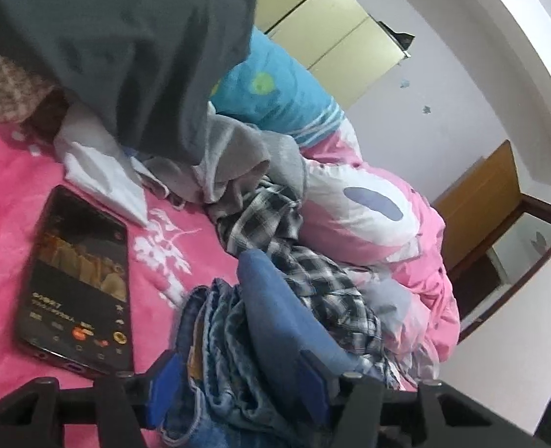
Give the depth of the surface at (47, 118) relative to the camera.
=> 293 mm.
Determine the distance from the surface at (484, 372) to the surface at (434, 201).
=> 1346 mm.
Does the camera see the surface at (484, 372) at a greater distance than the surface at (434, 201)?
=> Nope.
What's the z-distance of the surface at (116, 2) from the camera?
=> 259 mm.
